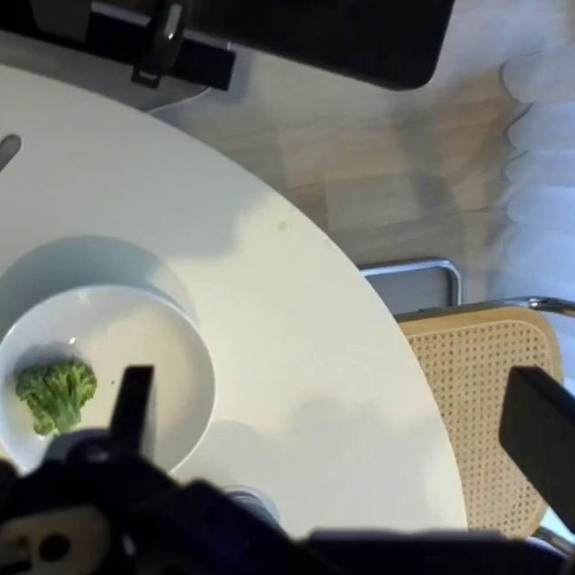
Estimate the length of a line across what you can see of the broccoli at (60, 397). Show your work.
Real size ≈ 5.6 cm
Opposite edges: (25, 403), (94, 392)
Apparent size = √((94 - 25)² + (403 - 392)²) = 70 px
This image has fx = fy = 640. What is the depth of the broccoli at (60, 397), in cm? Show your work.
Distance from the camera = focal length · real size / apparent size = 640 · 5.6 / 70 = 51.2 cm
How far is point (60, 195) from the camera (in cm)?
51.2
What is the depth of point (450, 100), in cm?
146.7
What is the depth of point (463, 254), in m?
1.580
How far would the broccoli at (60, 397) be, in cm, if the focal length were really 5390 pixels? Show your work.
Distance from the camera = focal length · real size / apparent size = 5390 · 5.6 / 70 = 431.2 cm
